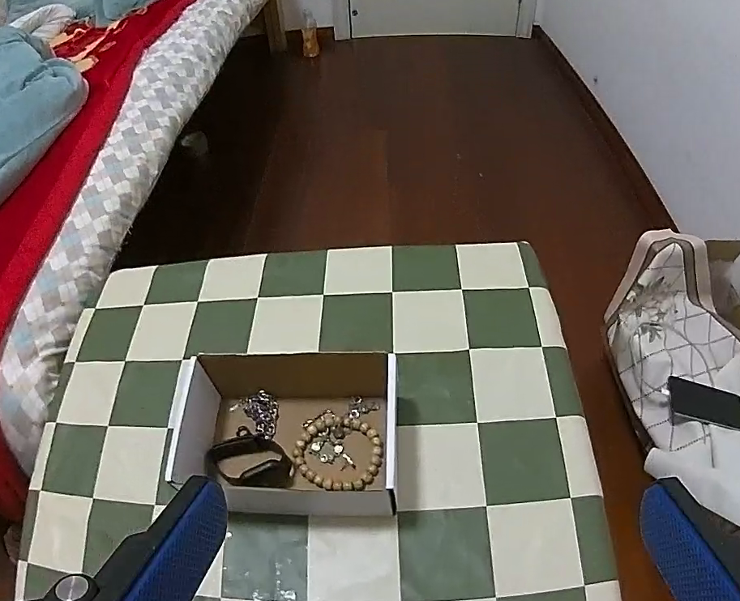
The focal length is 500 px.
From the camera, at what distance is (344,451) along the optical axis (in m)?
0.417

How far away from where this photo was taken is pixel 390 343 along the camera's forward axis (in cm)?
48.7

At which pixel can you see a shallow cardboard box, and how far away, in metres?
[307, 503], 0.355 metres

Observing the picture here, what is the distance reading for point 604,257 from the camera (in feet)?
3.713

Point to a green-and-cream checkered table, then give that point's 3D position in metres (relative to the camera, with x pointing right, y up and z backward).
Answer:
(477,598), at (0.077, -0.228, -0.327)

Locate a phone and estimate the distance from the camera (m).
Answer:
[708, 404], 0.641 m

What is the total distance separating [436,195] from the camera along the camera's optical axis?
1.303m

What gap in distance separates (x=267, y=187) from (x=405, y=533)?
117.9 centimetres

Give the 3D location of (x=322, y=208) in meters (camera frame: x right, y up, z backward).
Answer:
(-0.128, 0.242, -1.300)

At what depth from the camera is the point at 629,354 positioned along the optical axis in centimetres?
73.5

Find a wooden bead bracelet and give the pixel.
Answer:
[341, 446]

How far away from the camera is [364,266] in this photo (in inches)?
21.92

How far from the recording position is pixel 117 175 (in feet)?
2.420

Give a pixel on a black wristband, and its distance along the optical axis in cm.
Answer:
(248, 462), 41.6 cm

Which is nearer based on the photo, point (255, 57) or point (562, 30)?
point (562, 30)

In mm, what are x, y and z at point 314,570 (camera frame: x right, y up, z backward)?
(-50, -211, -353)

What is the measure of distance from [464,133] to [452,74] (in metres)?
0.458

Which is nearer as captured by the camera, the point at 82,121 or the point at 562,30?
the point at 82,121

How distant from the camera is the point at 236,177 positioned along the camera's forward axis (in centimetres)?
143.0

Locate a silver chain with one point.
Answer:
(260, 410)

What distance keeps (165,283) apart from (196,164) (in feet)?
3.488

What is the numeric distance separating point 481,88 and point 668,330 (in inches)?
50.92

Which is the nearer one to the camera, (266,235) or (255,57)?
(266,235)
